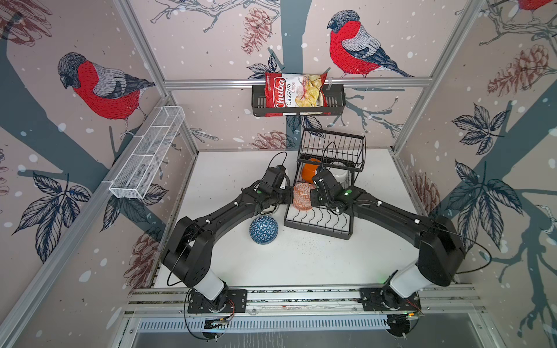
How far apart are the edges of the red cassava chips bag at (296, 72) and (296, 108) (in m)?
0.142
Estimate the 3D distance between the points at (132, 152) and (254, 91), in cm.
53.0
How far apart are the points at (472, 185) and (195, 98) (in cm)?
120.8
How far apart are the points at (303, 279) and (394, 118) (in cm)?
90.9
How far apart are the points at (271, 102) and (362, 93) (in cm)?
45.4
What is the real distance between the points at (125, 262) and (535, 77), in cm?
136.1
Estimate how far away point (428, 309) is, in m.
0.730
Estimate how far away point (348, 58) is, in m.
0.901
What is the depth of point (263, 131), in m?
1.189
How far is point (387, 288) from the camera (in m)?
0.660
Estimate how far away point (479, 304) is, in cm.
74.3
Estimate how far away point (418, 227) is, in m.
0.469
